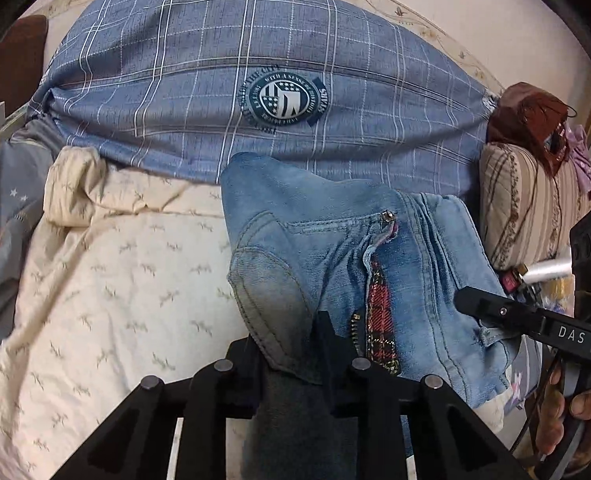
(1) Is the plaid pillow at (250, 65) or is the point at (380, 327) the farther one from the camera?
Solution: The plaid pillow at (250, 65).
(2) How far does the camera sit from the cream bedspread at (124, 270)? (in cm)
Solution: 24.5 cm.
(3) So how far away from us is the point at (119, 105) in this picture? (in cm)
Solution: 28.3 cm.
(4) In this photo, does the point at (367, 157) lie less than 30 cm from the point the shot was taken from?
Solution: No.
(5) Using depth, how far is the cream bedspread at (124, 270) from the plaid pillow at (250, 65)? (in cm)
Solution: 38.7 cm.
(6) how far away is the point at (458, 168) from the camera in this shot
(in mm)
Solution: 510 mm.
